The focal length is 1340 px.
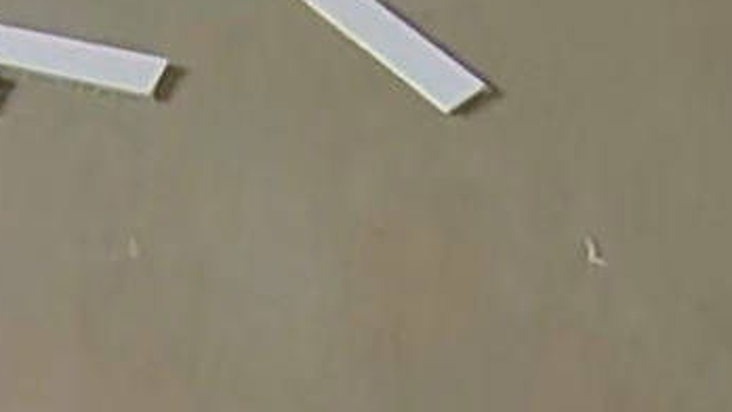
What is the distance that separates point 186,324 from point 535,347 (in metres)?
0.180

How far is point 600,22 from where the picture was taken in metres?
0.827

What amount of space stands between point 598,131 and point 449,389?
0.625 feet

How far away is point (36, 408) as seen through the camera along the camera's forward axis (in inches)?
25.86

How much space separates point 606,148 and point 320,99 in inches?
6.65

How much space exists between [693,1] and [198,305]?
14.46 inches

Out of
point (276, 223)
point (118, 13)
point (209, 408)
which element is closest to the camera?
point (209, 408)

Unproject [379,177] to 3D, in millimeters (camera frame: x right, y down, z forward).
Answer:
(8, -16, 759)

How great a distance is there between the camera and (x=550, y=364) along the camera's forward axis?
0.673 meters

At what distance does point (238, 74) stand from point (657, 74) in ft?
0.814

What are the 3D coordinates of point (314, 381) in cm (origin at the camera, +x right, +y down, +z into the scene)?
(-2.6, 8.8, 67.3)

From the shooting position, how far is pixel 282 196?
749 mm

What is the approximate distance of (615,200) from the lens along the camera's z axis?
0.731 metres

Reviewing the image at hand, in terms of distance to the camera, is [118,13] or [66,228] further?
[118,13]

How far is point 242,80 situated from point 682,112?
0.843 ft

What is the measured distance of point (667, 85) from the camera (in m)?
0.783

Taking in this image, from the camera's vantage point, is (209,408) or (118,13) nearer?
(209,408)

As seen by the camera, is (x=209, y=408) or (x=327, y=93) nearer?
(x=209, y=408)

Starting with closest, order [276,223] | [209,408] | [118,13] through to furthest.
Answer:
[209,408] → [276,223] → [118,13]

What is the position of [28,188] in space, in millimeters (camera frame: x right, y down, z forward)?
(-184, -10, 731)

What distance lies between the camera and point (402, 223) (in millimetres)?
739

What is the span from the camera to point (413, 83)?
791 millimetres

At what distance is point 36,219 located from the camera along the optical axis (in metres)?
0.719
